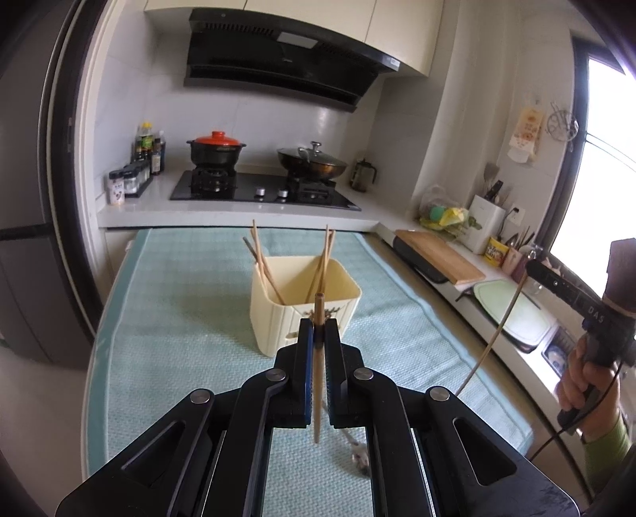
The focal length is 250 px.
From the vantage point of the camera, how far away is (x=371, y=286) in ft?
2.15

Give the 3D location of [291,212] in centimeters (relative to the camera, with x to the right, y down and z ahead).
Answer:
(-8.3, -17.0, 81.1)

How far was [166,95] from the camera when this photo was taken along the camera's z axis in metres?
0.80

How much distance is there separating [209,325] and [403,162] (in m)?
1.10

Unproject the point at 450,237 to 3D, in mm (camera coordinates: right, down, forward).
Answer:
(620, -118, 1010)

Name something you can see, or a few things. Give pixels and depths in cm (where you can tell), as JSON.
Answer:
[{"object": "pale green mat", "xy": [179, 302], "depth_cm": 43.6}, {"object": "cream utensil holder", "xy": [300, 304]}]

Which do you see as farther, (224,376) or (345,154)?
(345,154)

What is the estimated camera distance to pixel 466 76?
75.1cm

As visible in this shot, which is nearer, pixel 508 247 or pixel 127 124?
pixel 127 124

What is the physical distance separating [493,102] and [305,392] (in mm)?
1288

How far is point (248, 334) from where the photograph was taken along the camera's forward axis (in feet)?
1.38

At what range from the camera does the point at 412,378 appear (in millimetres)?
410

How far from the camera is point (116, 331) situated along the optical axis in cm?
32.3

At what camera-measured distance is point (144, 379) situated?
0.28 meters

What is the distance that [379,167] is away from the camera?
1250mm

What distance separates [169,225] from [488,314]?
0.95 m

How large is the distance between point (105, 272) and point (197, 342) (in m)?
0.56

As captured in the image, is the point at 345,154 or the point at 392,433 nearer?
the point at 392,433
